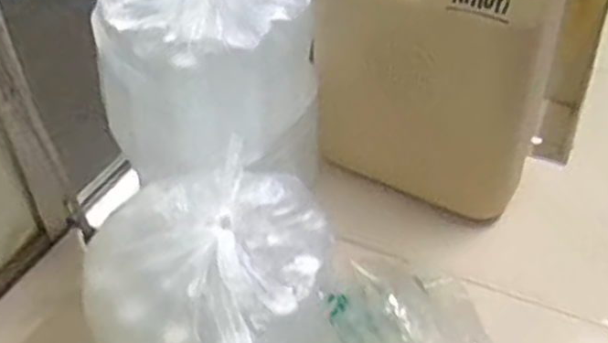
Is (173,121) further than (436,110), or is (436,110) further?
(436,110)

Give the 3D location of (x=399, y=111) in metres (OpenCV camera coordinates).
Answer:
(0.129, -0.082, 0.926)

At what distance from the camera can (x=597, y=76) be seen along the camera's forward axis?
1355 millimetres

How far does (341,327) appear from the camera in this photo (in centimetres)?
75.7

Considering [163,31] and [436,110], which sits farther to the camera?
[436,110]

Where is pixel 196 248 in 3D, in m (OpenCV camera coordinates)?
(-0.102, 0.073, 0.701)

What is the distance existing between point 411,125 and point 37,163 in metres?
0.499

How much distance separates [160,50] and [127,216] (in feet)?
0.572

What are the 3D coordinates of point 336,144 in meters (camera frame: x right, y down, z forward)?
(0.049, -0.042, 1.030)

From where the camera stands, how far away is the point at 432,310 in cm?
82.5

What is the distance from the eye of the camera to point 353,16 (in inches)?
34.68

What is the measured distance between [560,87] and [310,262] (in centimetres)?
133.9

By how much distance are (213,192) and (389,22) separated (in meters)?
0.310

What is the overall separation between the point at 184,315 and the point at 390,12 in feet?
1.409

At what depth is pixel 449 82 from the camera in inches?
33.92

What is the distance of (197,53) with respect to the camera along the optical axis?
2.439ft

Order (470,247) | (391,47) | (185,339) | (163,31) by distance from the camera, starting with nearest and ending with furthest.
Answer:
1. (185,339)
2. (163,31)
3. (391,47)
4. (470,247)

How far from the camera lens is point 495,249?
4.010ft

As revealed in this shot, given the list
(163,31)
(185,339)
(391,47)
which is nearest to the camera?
(185,339)

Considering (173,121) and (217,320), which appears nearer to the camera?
(217,320)

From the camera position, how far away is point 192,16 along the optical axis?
0.748 m

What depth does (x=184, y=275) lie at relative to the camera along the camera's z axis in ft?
2.273

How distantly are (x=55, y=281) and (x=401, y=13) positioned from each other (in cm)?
59.0
